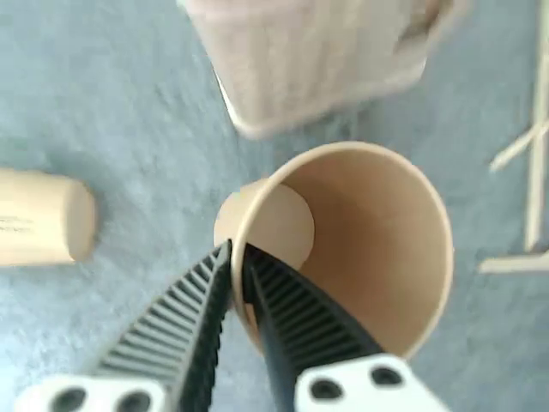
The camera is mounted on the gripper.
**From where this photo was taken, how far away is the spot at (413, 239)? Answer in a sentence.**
From the viewpoint of this photo, the spot at (413, 239) is 6.1 in away.

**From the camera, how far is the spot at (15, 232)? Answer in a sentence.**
The range from the camera to the spot at (15, 232) is 9.3 in.

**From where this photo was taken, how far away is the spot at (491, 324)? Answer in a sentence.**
The estimated depth of the spot at (491, 324) from the camera is 10.1 in.

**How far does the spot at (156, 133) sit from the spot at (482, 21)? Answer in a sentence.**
The spot at (482, 21) and the spot at (156, 133) are 9.3 in apart.

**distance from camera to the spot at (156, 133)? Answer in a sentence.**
The spot at (156, 133) appears at a camera distance of 11.0 in.

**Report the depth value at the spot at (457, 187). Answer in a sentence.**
The spot at (457, 187) has a depth from the camera of 10.2 in.

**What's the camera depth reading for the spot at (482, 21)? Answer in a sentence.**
Along the camera's viewing axis, the spot at (482, 21) is 10.4 in out.

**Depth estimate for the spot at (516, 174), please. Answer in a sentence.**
In camera coordinates, the spot at (516, 174) has a depth of 10.2 in.

